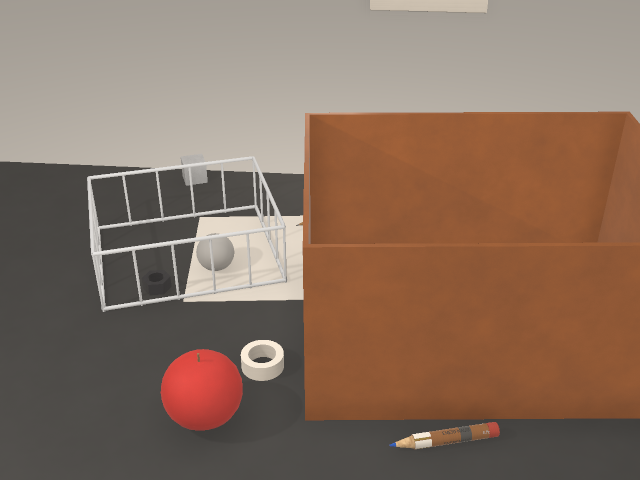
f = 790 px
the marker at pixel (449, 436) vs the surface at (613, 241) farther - The surface at (613, 241)
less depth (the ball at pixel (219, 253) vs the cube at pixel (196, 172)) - The ball
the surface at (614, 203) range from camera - 1005mm
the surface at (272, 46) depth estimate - 3679mm
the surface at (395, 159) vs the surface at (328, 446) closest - The surface at (328, 446)
